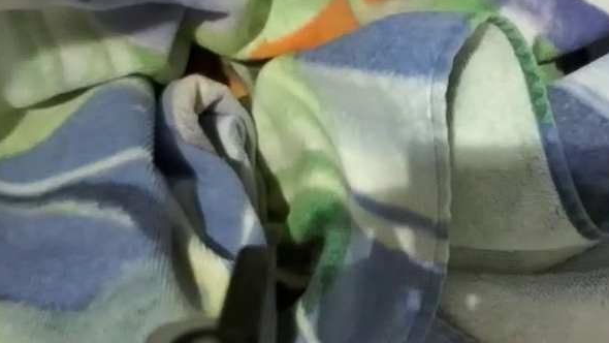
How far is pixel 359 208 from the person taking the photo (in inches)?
11.81

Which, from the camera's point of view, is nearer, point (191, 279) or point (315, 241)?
point (191, 279)

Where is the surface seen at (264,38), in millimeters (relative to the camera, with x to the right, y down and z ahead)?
(-17, -59, 343)

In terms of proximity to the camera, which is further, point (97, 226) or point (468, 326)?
point (468, 326)

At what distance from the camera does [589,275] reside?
11.62 inches

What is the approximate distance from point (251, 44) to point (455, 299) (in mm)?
145

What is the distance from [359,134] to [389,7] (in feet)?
0.177

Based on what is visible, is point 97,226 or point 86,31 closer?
point 97,226

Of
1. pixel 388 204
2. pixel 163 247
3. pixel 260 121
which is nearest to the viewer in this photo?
pixel 163 247

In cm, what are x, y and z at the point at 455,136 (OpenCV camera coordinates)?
(5.8, -1.3, 28.7)

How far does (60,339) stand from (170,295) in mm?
36

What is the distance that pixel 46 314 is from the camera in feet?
0.808

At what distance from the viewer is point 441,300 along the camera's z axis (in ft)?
0.980

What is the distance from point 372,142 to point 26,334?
0.144 m

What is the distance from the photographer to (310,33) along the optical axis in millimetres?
338

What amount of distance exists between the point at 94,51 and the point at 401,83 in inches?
4.77

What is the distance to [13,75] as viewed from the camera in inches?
11.57

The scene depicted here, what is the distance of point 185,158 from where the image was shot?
11.91 inches

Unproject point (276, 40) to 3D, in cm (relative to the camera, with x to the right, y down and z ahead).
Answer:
(-1.2, -5.8, 34.3)

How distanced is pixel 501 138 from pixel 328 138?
7.3cm

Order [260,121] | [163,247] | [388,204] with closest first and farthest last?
1. [163,247]
2. [388,204]
3. [260,121]

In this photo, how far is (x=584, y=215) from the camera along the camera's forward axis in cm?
27.4

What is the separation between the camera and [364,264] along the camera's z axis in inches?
11.50
